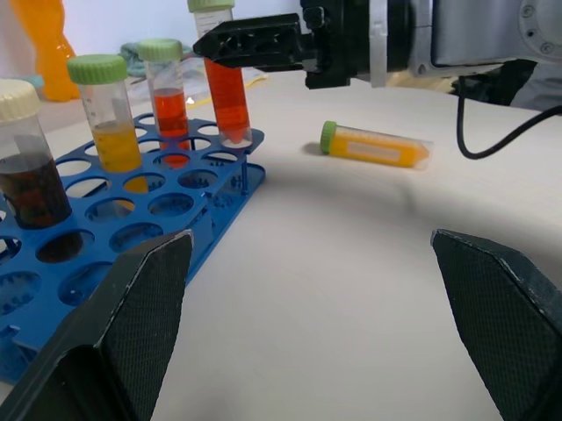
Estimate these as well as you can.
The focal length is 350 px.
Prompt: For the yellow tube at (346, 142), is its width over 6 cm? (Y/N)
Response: N

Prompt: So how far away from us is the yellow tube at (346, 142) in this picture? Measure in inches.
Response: 15.1 in

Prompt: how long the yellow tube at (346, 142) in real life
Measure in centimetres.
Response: 11.8 cm

